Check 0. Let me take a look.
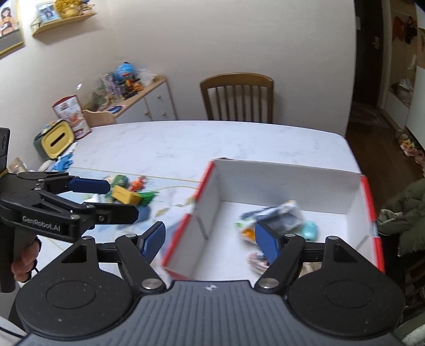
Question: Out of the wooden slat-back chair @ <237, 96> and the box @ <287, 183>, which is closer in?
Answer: The box.

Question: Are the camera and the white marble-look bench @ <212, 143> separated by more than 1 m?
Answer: No.

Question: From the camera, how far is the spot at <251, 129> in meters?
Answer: 0.617 m.

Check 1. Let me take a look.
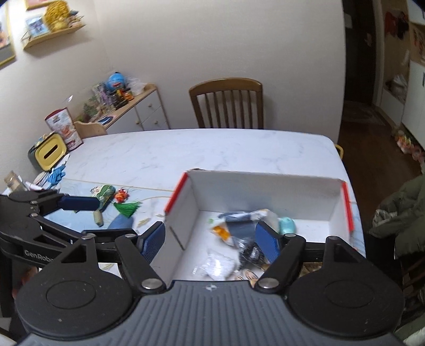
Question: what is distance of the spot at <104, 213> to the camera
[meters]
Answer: 0.473 m.

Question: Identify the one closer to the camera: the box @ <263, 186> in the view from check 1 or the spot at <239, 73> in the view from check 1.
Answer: The box @ <263, 186> in the view from check 1.

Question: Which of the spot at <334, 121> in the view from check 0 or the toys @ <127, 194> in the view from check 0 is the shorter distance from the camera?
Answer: The toys @ <127, 194> in the view from check 0.

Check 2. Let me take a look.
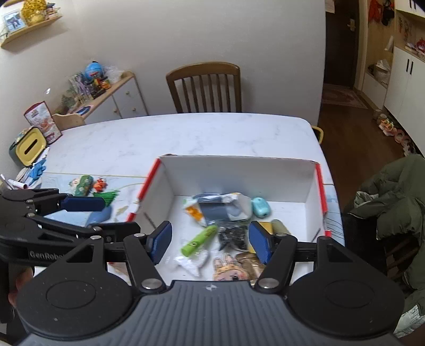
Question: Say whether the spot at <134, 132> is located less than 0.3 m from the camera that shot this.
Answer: No.

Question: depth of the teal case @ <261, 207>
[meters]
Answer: 0.349 m.

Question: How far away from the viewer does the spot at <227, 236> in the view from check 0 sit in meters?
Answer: 0.359 m.

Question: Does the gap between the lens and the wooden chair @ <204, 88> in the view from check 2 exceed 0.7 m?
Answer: Yes.

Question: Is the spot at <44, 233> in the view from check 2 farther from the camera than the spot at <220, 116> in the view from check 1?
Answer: No.

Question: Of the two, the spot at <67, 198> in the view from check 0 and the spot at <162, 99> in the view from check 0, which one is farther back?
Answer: The spot at <162, 99> in the view from check 0.

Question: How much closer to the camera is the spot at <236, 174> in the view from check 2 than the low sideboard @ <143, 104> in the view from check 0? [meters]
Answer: 0.754 m.

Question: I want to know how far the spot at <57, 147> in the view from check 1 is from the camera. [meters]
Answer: 0.766 m.

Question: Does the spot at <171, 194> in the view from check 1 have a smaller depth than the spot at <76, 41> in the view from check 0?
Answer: Yes.

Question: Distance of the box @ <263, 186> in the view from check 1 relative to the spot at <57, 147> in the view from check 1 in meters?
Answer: 0.974 m.

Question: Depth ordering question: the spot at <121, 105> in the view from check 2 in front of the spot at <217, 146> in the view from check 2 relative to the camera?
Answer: No.

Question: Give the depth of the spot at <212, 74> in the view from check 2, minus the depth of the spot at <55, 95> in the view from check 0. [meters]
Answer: 0.306 m.

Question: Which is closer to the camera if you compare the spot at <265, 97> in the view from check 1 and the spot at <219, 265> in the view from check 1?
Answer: The spot at <219, 265> in the view from check 1.

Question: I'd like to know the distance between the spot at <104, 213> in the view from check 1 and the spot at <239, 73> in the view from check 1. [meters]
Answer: 1.094 m.

